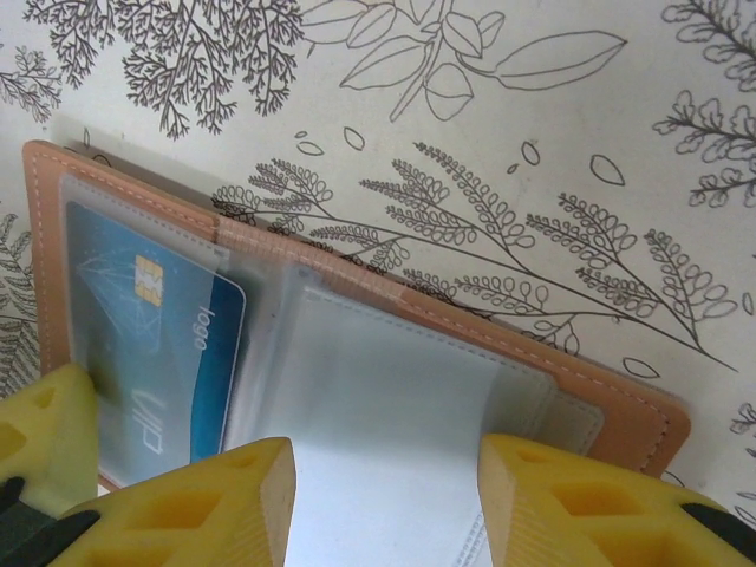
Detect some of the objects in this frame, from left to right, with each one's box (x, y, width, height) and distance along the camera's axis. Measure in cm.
- brown leather card wallet: [24, 141, 666, 335], 8.6 cm
- blue plastic card: [65, 201, 181, 284], 11.4 cm

